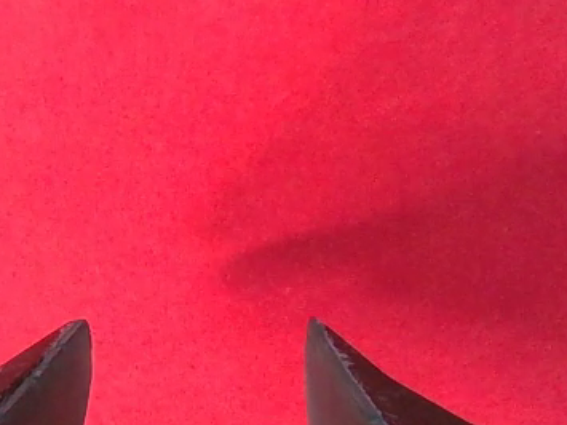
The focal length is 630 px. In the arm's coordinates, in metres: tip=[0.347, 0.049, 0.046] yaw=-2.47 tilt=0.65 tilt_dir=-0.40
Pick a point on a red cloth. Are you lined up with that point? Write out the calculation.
Red cloth: pixel (195, 117)
Going straight down, the gripper lands at: (238, 290)
Error right in the picture ≈ -0.011 m
Error up in the picture ≈ 0.047 m
Picture right, in the arm's axes = (cos(yaw), sin(yaw)) = (cos(-2.47), sin(-2.47)) = (-0.783, -0.622)
Picture up, in the arm's axes = (-sin(yaw), cos(yaw)) = (0.622, -0.783)
Move = error right × picture right + error up × picture up = -0.011 × (-0.783, -0.622) + 0.047 × (0.622, -0.783) = (0.038, -0.030) m
Target = tip + move = (0.347, 0.049) + (0.038, -0.030) = (0.385, 0.019) m
Distance to move = √(0.038² + (-0.030)²) = 0.048 m
Lined up (within 0.02 m)? 0.048 ≥ 0.02, so no
